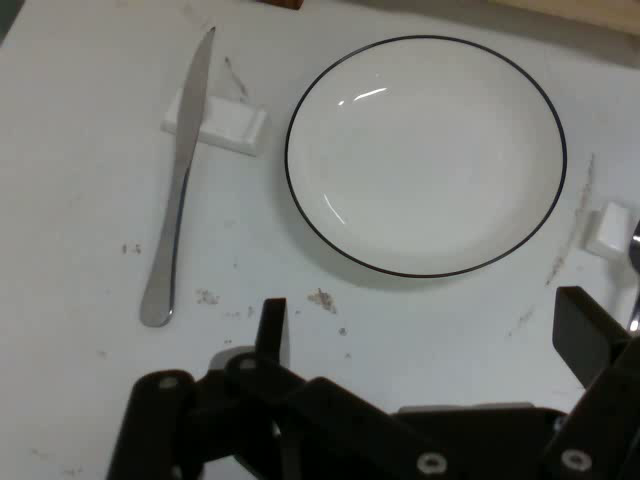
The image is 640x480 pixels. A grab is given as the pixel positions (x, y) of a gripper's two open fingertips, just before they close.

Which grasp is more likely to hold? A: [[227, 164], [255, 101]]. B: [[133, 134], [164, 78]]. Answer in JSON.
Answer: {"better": "A", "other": "misses"}

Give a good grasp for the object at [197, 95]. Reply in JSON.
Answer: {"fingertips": [[203, 155], [232, 97]]}

